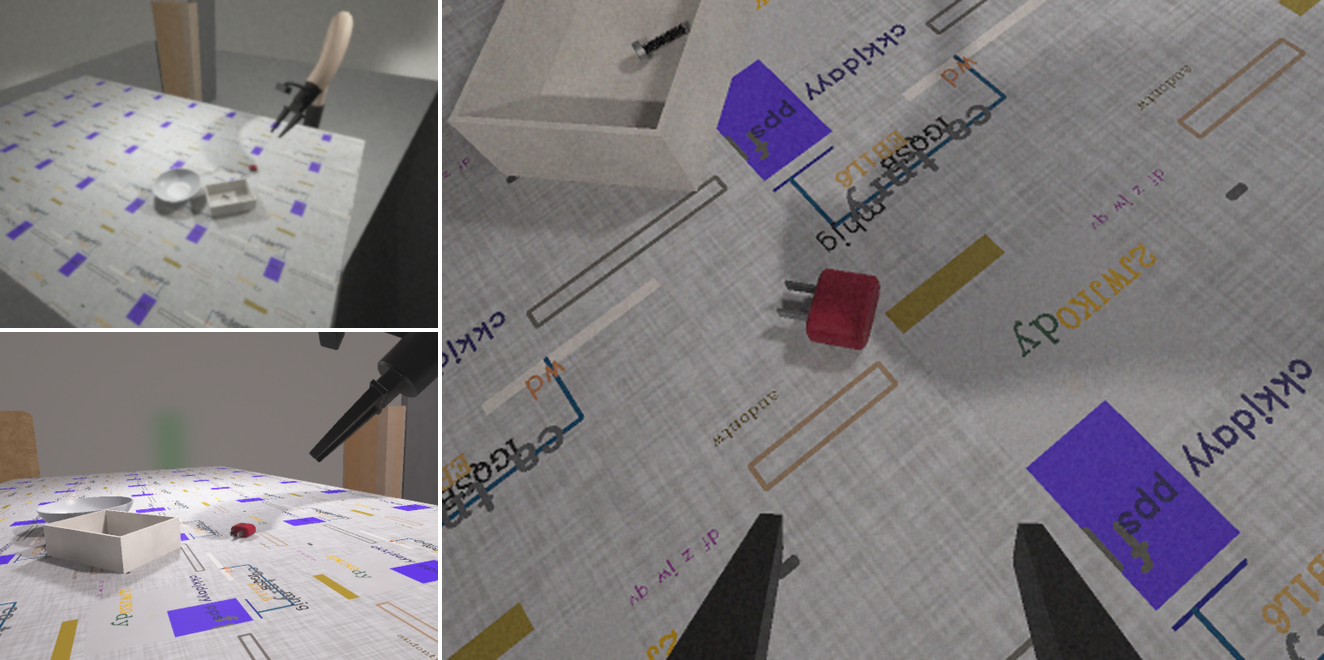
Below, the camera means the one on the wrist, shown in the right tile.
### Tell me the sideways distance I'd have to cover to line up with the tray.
Left by 158 mm.

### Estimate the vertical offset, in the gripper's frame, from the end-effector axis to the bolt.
Up by 92 mm.

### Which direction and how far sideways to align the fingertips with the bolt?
Left by 115 mm.

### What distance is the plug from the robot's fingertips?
Around 139 mm.

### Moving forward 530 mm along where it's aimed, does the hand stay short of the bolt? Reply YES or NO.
NO.

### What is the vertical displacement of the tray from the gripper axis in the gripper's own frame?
Up by 98 mm.

